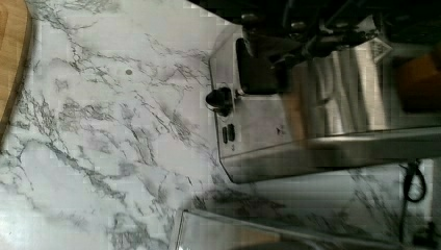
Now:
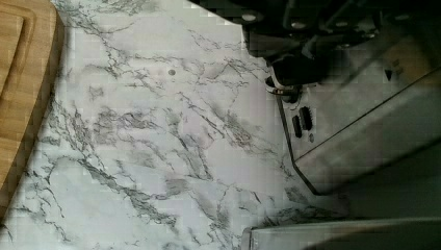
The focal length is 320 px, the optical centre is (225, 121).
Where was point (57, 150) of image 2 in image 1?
[27, 134]
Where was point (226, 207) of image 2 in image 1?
[165, 187]
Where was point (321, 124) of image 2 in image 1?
[240, 141]
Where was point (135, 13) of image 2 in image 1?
[99, 12]
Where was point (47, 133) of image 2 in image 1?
[17, 118]
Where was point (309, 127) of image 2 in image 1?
[232, 139]
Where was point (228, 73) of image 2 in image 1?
[177, 77]
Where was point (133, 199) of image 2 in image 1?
[91, 178]
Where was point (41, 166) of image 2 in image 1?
[12, 146]
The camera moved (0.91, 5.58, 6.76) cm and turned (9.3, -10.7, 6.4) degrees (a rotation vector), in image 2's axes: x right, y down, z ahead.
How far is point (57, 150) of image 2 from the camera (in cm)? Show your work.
Match in image 1: (27, 134)
Lens distortion: small
Without the rotation = (27, 134) rotated by (-9.3, 10.7, -6.4) degrees = (103, 201)
Disparity in y = 201 − 150 = 51 px
Pixels from centre = 201 − 121 = 80 px
Depth = (focal length × move down − pixels from centre × move ahead) ÷ disparity = (320 × 5.58 − 80 × 6.76) ÷ 51 = (1785.6 − 540.8) ÷ 51 = 1244.8 ÷ 51 = 24.4 cm
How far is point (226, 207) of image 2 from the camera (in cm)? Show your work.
Match in image 1: (165, 187)
Lens distortion: small
Without the rotation = (165, 187) rotated by (-9.3, 10.7, -6.4) degrees = (235, 245)
Disparity in y = 245 − 207 = 38 px
Pixels from centre = 245 − 121 = 124 px
Depth = (focal length × move down − pixels from centre × move ahead) ÷ disparity = (320 × 5.58 − 124 × 6.76) ÷ 38 = (1785.6 − 838.24) ÷ 38 = 947.36 ÷ 38 = 24.9 cm
